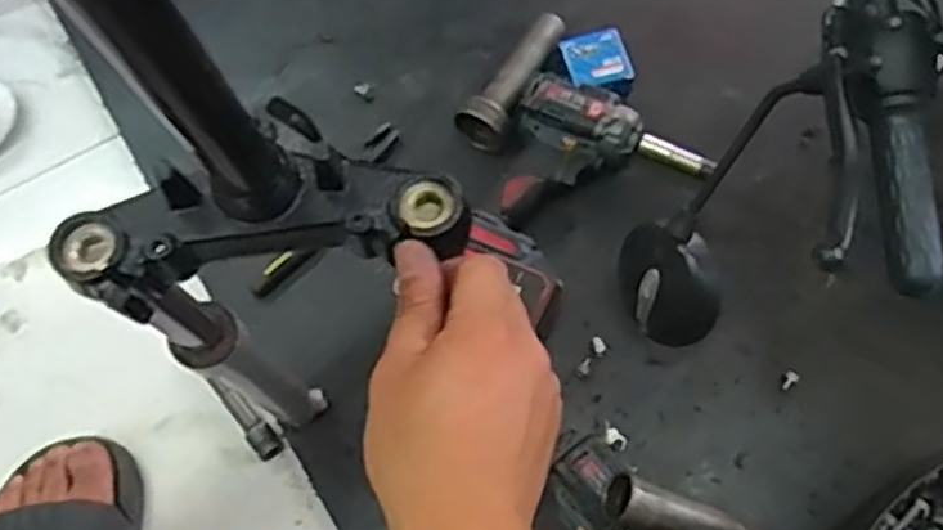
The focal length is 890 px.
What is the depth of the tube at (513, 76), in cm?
86.7
